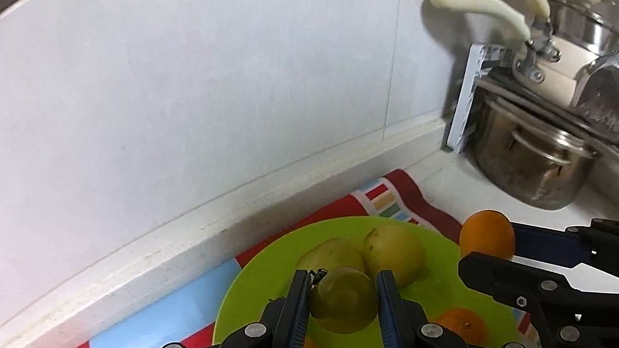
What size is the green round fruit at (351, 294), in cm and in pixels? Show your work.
Physical size ≈ 2.7 cm
Edge pixels: (323, 327), (367, 276)
Size in the image = sqrt((367 - 323)^2 + (327 - 276)^2) = 67 px
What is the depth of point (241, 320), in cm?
17.5
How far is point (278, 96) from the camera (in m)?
0.192
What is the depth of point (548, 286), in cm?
8.1
